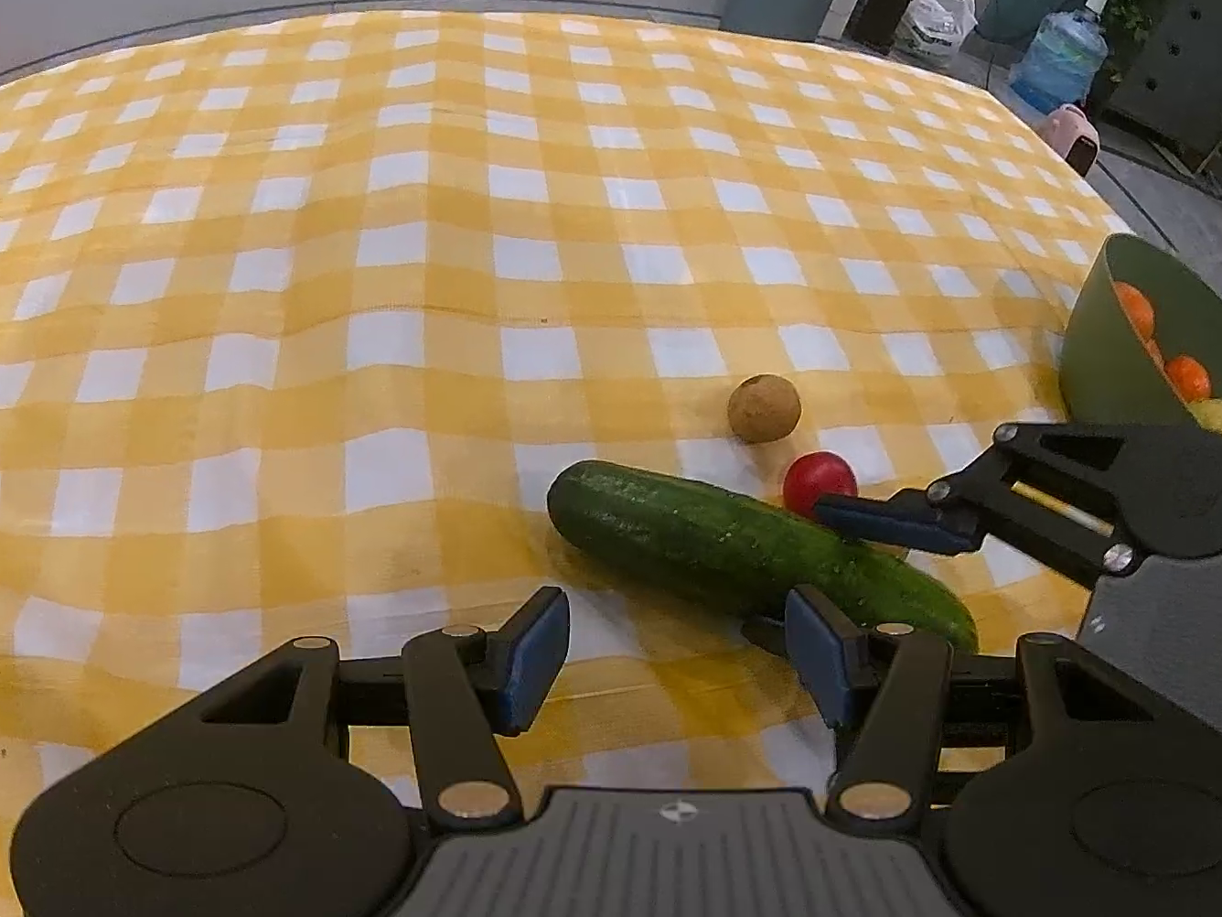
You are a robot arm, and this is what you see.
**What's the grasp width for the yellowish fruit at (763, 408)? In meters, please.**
0.03 m.

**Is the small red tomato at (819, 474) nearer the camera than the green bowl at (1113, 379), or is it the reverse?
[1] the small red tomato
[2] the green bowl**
[1] the small red tomato

